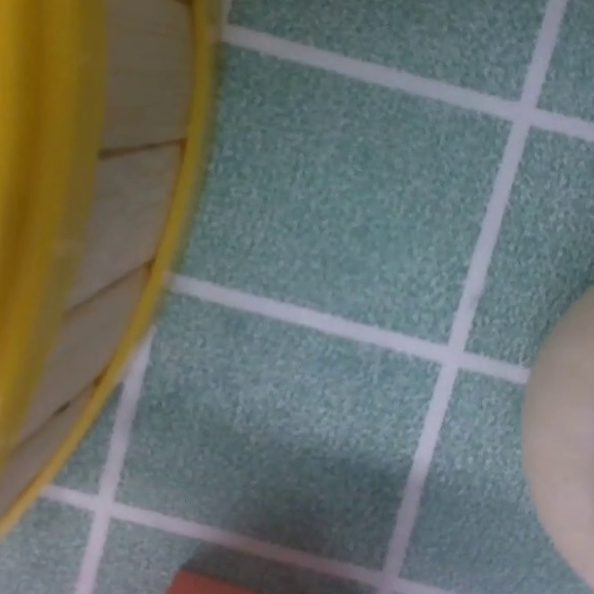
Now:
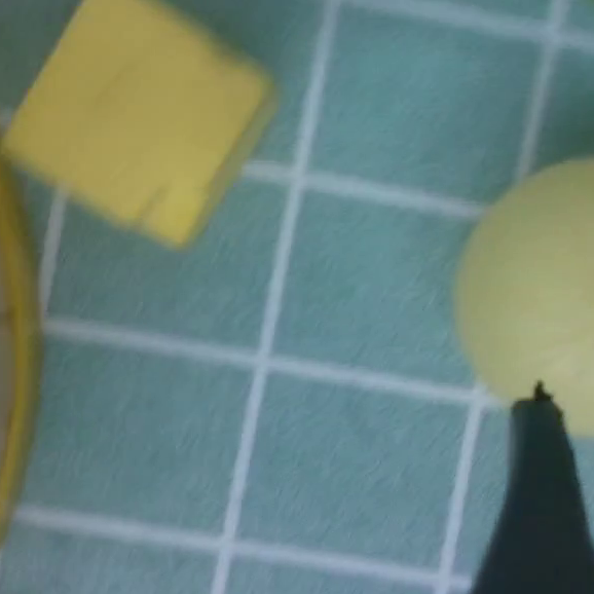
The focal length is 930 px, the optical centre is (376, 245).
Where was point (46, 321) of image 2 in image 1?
[229, 28]
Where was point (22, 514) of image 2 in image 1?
[184, 285]
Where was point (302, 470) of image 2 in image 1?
[563, 270]
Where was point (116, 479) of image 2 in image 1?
[308, 256]
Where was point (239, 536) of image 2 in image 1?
[470, 348]
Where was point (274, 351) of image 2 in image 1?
[543, 102]
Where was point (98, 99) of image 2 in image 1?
out of view
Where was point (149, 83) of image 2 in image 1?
out of view
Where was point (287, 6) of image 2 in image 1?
out of view
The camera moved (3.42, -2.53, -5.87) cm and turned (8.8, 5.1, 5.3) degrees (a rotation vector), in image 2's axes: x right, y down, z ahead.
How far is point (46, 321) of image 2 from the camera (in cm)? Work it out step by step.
In image 1: (229, 28)
Lens distortion: small
Without the rotation = (229, 28) rotated by (-8.8, -5.1, -5.3) degrees = (134, 190)
Disparity in y = 190 − 321 = -131 px
Pixels from centre = 190 − 245 = -55 px
Depth = (focal length × move down − pixels from centre × move ahead) / disparity = (930 × (-2.53) − (-55) × (-5.87)) / (-131) = (-2352.9 − 322.85) / (-131) = -2675.75 / (-131) = 20.4 cm
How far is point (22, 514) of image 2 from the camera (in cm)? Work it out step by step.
In image 1: (184, 285)
Lens distortion: small
Without the rotation = (184, 285) rotated by (-8.8, -5.1, -5.3) degrees = (102, 455)
Disparity in x = 102 − 22 = 80 px
Pixels from centre = 102 − 376 = -274 px
Depth = (focal length × move right − pixels from centre × move ahead) / disparity = (930 × 3.42 − (-274) × (-5.87)) / 80 = (3180.6 − 1608.38) / 80 = 1572.22 / 80 = 19.7 cm
